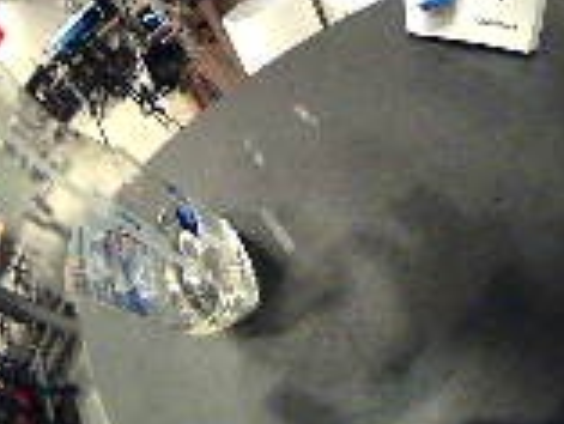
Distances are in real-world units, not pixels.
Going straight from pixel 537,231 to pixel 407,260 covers four inches.
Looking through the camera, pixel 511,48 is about seven inches away.
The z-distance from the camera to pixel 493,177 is six inches.
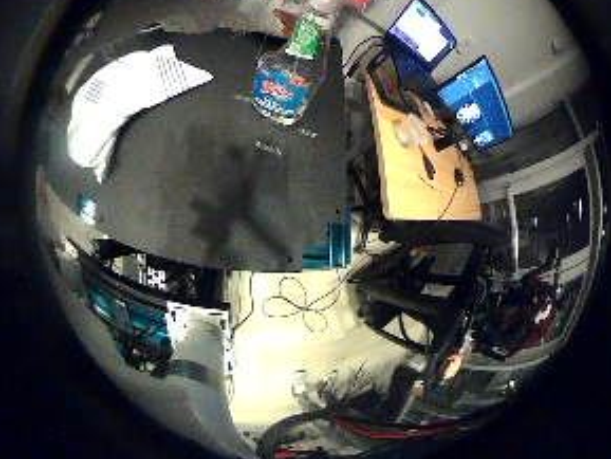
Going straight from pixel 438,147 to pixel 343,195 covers twenty-six inches.
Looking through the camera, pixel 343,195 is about thirteen inches away.
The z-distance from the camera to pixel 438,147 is twenty-one inches.
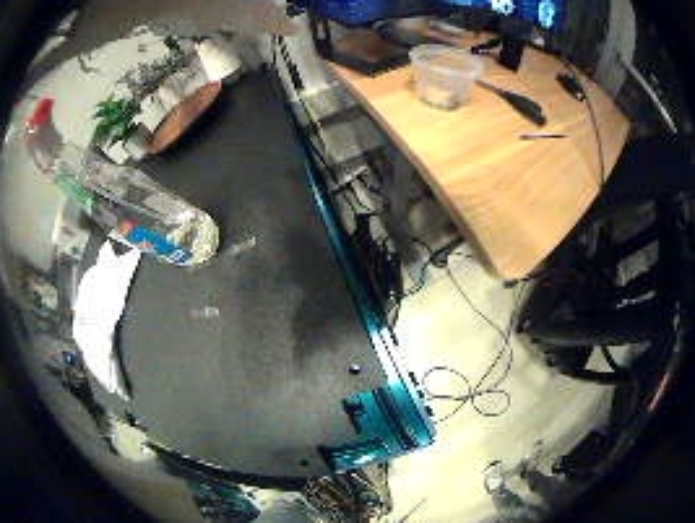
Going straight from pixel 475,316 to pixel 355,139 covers forty-three inches.
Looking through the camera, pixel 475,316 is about thirty-five inches away.
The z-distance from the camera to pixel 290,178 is nine inches.
